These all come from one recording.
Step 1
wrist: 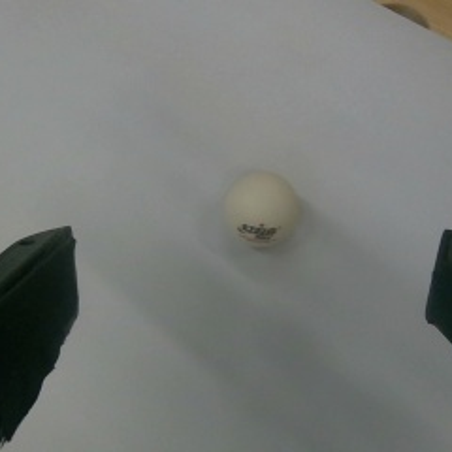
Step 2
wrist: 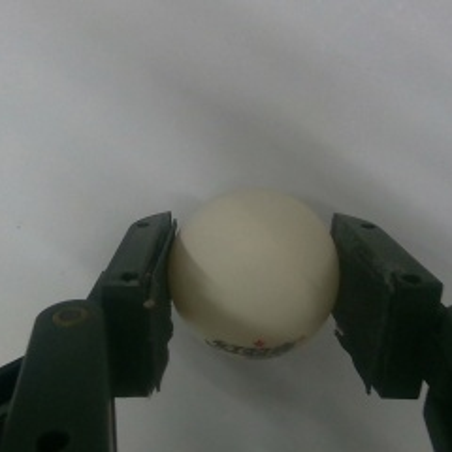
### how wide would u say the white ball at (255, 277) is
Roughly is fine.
0.03 m

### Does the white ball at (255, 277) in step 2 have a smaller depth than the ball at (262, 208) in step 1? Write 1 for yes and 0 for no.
1

